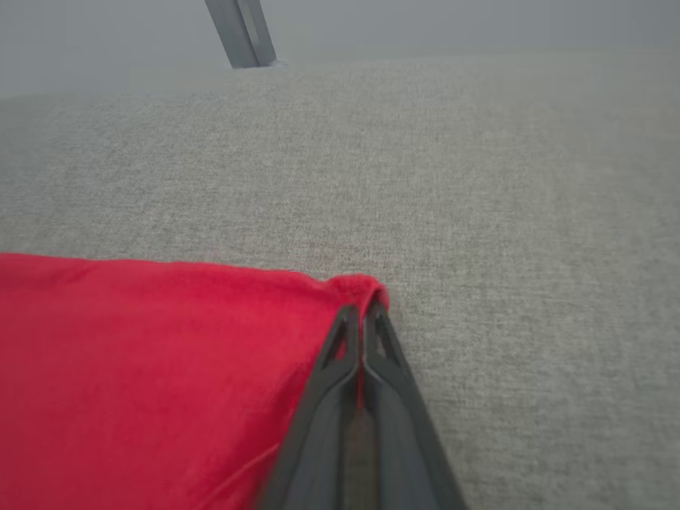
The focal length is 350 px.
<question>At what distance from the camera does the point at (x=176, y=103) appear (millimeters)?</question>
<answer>Around 224 millimeters.</answer>
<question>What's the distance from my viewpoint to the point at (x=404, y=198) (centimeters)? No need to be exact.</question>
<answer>Around 14 centimeters.</answer>
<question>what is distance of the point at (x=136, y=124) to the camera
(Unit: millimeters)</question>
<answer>Around 211 millimeters.</answer>
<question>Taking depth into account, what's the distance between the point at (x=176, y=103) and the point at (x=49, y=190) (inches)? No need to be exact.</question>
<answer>Around 3 inches.</answer>
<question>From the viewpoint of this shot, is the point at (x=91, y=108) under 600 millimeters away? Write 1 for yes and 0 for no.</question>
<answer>1</answer>
